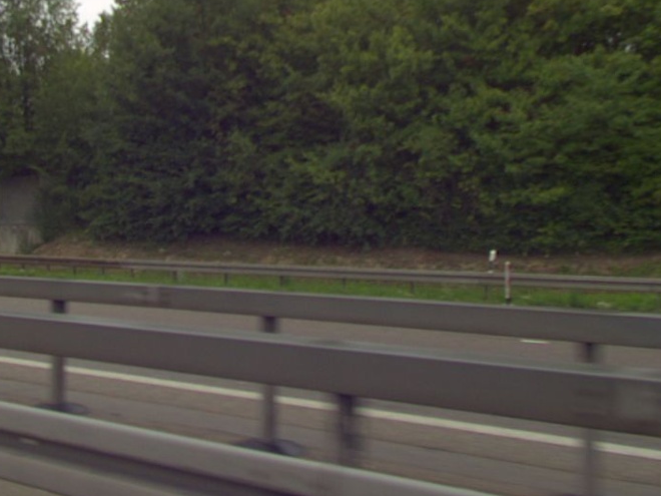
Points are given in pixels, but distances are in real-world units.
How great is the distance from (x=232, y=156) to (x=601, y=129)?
13.6 meters

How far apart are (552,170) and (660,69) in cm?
392

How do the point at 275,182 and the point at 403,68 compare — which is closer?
the point at 403,68

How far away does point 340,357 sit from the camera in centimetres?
1229

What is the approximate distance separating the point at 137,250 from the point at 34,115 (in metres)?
10.3

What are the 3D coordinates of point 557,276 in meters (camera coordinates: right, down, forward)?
(6.23, 0.74, 29.74)

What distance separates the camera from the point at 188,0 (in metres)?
36.3

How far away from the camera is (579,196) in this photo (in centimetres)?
3006

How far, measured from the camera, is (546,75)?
3106 cm

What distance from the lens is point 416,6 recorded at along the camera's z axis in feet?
109

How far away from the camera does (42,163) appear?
3985 centimetres

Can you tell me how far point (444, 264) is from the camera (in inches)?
1236

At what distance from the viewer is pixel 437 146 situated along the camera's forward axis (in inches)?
1218

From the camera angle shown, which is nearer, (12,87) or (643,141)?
(643,141)

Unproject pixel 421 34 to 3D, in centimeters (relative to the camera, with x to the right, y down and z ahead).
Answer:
(277, -659, 3224)

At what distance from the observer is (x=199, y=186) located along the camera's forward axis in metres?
34.9

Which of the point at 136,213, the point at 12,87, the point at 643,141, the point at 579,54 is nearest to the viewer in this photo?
the point at 643,141

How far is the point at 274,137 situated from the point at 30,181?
41.7ft

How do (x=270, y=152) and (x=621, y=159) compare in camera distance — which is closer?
(x=621, y=159)

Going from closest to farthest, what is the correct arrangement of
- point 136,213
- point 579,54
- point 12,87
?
point 579,54
point 136,213
point 12,87

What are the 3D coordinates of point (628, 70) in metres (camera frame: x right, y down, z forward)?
(8.04, -4.78, 29.09)

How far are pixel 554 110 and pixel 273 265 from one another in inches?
396

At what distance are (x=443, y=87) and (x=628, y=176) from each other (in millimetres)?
7112
